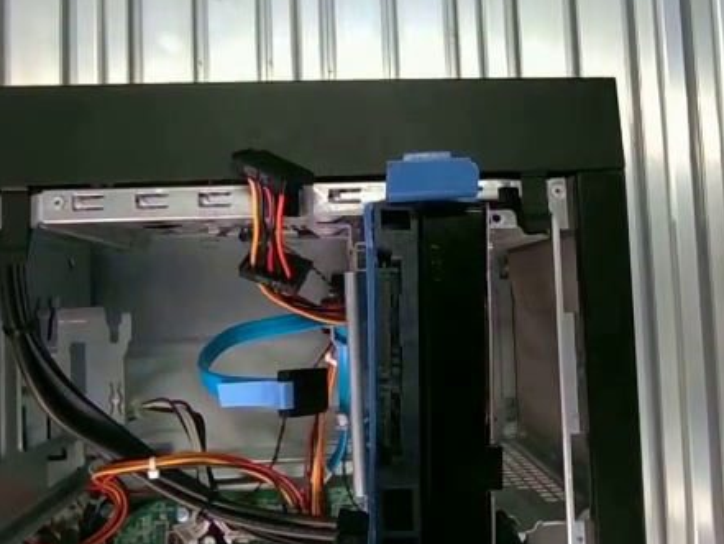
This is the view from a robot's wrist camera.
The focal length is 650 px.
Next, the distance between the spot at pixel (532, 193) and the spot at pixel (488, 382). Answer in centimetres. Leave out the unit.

13.0

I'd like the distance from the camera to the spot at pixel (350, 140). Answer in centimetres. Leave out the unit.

23.1

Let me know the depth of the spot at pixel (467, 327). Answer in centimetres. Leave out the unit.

12.5

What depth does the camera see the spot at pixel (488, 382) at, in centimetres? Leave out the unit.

12.5

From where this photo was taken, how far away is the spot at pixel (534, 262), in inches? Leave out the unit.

12.5

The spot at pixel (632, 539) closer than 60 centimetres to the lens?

Yes.

